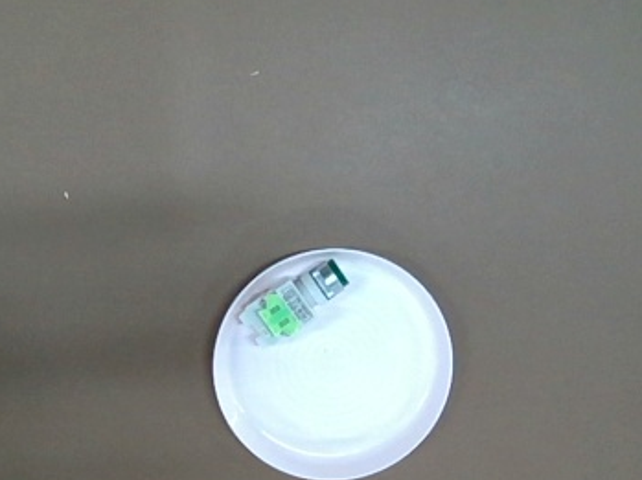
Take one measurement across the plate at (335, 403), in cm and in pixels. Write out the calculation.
Real span ≈ 18.4 cm
Edges: (214, 365), (451, 365)
Span in the image = 451 - 214 = 237 px
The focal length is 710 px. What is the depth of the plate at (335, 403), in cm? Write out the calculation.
Depth = focal length · real span / span in the image = 710 · 18.4 / 237 = 55.1 cm
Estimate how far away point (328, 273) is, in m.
0.528
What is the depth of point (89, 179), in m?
0.533
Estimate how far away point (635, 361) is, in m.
0.573
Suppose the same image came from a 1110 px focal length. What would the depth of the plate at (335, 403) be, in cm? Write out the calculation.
Depth = focal length · real span / span in the image = 1110 · 18.4 / 237 = 86.2 cm
